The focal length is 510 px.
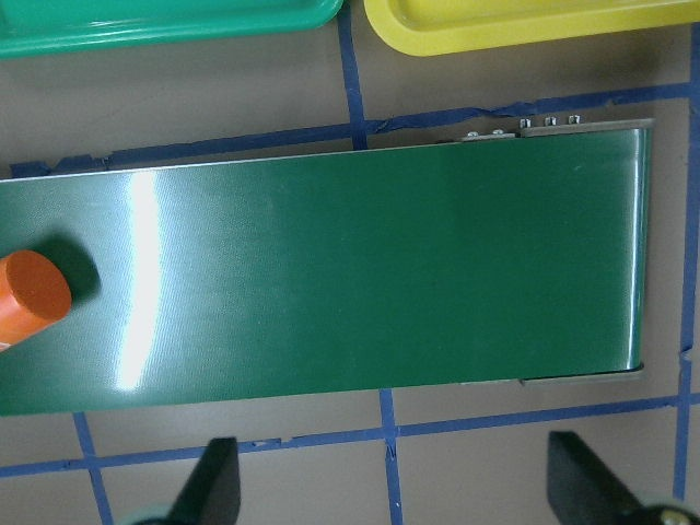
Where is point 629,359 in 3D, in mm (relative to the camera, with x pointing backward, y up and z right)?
(-317, -60, 173)

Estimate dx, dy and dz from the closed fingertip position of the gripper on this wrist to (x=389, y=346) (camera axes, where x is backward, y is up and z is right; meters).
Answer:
(-0.155, 0.006, 0.012)

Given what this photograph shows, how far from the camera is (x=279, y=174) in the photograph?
29.0 centimetres

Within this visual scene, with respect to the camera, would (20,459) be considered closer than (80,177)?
No

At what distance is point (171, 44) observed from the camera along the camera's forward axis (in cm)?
33.9

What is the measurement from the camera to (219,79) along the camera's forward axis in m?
0.345

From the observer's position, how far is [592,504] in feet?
0.387

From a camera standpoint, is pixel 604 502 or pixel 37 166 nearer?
pixel 604 502

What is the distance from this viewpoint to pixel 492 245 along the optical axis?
301 mm

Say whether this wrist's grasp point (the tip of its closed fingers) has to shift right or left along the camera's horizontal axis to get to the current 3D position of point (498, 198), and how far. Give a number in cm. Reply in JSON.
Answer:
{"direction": "right", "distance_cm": 7.2}

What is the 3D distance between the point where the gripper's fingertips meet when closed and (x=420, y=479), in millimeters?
291

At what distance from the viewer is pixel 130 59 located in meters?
0.341

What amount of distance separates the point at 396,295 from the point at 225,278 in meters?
0.103

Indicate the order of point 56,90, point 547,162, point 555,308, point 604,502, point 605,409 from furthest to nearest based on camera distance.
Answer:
point 605,409
point 56,90
point 555,308
point 547,162
point 604,502

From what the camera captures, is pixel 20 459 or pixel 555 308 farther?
pixel 20 459

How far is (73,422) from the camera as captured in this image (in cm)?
40.7

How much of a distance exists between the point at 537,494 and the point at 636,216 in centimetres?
25.6

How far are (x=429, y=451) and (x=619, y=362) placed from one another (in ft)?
0.554

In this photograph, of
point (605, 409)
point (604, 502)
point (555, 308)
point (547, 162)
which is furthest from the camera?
point (605, 409)

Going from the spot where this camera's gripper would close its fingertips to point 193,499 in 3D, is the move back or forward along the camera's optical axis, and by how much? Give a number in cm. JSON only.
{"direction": "back", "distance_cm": 4.8}

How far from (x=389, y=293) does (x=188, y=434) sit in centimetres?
22.1

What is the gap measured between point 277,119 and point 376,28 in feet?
0.295

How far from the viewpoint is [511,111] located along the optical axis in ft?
1.149

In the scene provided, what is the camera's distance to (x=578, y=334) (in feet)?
1.027

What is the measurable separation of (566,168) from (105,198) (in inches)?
10.43

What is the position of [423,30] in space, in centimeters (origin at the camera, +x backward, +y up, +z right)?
(-31.6, 14.4, 4.4)

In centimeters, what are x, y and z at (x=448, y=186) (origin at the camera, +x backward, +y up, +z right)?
(-29.2, 4.4, 5.5)
